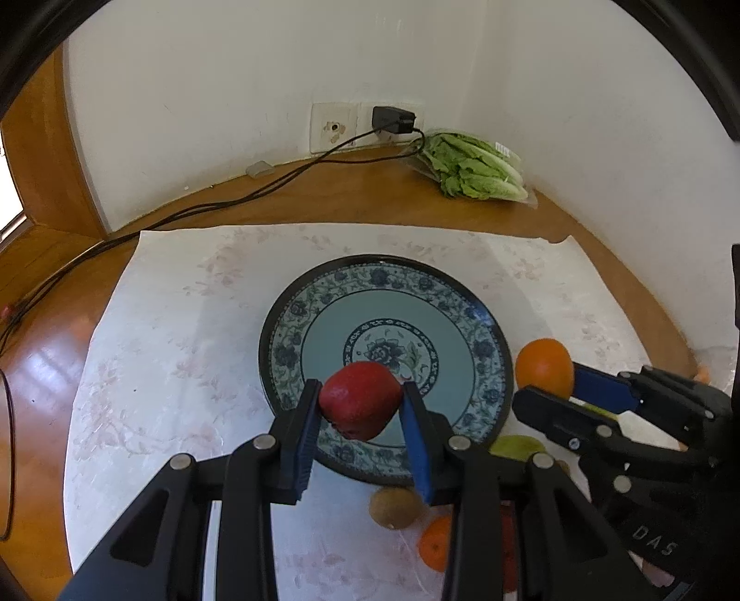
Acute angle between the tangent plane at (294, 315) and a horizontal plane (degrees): 28
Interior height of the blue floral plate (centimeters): 1.5
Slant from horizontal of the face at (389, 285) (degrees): 17
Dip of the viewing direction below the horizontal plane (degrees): 48
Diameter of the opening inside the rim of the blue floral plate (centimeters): 16.3
